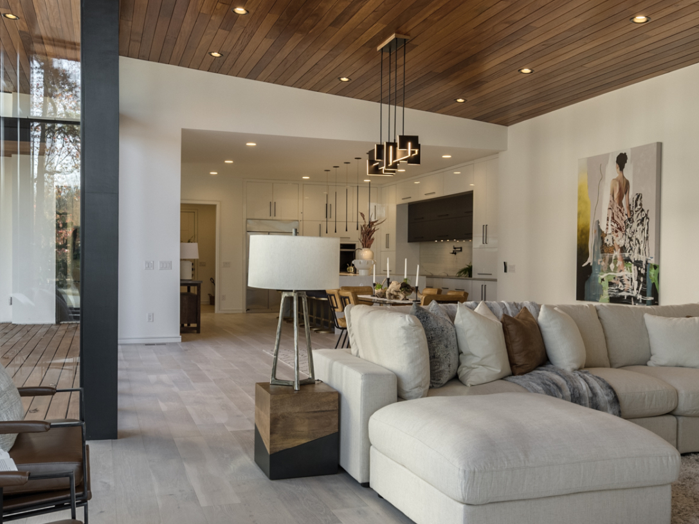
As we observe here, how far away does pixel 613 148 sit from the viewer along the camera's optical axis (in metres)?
9.41

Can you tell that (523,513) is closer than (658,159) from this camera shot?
Yes

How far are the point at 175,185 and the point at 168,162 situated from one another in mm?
304

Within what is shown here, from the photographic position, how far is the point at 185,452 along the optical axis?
16.4 ft

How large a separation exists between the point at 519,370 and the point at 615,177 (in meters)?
5.34

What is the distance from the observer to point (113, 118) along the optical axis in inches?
205

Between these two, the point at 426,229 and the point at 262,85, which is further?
the point at 426,229

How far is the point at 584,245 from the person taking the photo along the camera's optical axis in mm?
10032

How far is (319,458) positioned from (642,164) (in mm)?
5860

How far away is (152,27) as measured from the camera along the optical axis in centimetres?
907

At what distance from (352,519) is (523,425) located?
0.88 metres

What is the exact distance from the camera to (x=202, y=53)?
9.77 meters

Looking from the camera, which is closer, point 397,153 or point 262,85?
point 397,153

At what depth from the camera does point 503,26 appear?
23.7 ft

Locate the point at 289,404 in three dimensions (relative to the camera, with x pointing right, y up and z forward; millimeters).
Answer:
(-269, -685, 4339)

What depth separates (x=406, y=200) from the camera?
1579cm

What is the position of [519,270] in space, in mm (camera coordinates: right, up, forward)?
(2388, -112, 11668)

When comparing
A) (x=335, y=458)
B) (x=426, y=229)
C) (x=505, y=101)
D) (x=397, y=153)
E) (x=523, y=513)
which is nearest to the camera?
(x=523, y=513)

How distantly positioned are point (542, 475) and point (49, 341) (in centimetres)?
332

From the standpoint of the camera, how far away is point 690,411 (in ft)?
14.9

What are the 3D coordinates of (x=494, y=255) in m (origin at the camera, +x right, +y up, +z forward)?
(2.16, 0.10, 12.38)

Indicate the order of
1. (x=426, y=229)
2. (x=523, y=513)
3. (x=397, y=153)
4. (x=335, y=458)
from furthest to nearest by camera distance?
(x=426, y=229) → (x=397, y=153) → (x=335, y=458) → (x=523, y=513)

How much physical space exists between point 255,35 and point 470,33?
231cm
